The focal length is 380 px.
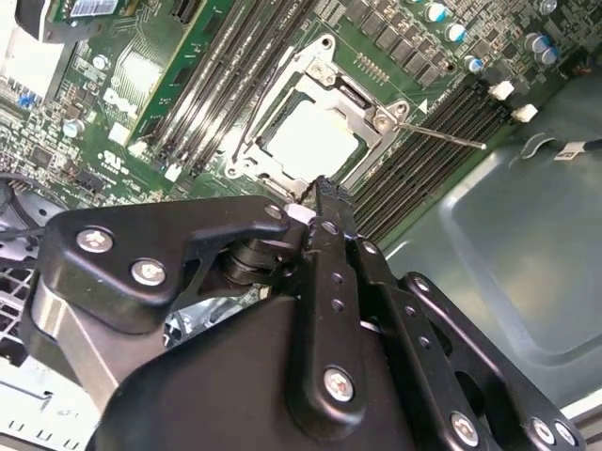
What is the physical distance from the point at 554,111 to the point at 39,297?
0.803 feet

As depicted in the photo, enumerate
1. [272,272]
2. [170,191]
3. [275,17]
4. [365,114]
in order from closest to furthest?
[272,272] < [275,17] < [365,114] < [170,191]

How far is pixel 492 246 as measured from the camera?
0.635 feet

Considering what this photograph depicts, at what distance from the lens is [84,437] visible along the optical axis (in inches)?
10.15

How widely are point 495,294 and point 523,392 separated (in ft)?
0.32

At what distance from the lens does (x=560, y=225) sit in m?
0.17

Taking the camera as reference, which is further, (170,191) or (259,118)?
(170,191)

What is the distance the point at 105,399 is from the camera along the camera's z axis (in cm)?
6.1

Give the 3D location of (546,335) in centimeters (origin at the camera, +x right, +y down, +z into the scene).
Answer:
(9.7, 4.4, 14.6)

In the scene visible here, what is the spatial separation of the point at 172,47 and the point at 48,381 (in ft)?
0.70

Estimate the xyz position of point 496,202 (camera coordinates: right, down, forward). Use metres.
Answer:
(0.111, -0.012, 0.209)

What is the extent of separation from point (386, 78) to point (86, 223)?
0.18 m

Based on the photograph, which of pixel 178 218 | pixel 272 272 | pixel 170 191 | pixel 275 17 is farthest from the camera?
pixel 170 191

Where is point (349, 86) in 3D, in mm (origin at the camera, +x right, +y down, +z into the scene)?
(28, -76, 206)

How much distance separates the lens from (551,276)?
0.16 metres

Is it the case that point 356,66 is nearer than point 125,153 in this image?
Yes

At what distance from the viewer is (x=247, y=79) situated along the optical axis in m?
0.21

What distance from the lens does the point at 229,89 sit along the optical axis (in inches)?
8.22

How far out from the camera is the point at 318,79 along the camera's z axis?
203 mm

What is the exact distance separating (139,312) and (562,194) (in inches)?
7.50

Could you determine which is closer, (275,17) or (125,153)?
(275,17)

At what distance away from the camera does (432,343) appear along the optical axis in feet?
0.28

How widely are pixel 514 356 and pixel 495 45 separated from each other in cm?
15.6
